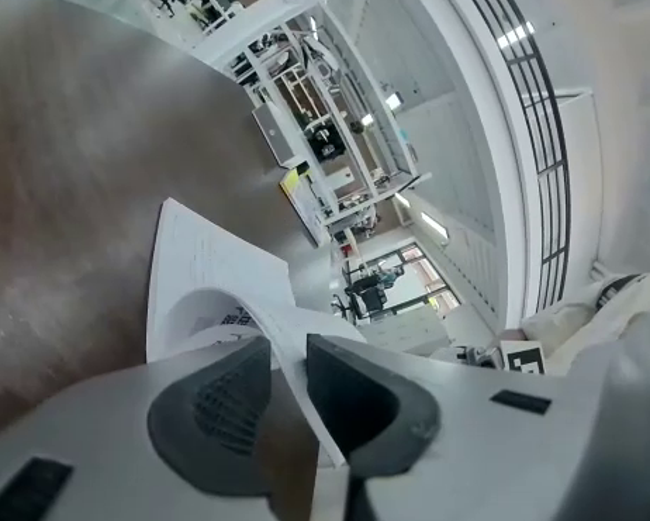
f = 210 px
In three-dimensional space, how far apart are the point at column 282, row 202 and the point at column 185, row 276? The segment joining the point at column 282, row 202 and the point at column 185, row 276 has a length of 43.4 centimetres.
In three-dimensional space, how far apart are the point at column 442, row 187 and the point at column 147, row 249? The segment joining the point at column 442, row 187 and the point at column 147, row 249 has a length of 438.3 centimetres.
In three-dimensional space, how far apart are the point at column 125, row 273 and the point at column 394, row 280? The segment joining the point at column 125, row 273 and the point at column 394, row 280 has a length of 522.4 centimetres.
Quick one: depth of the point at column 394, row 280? In camera coordinates, the point at column 394, row 280 has a depth of 501.4 centimetres.
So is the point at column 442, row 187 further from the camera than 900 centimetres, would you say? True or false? false
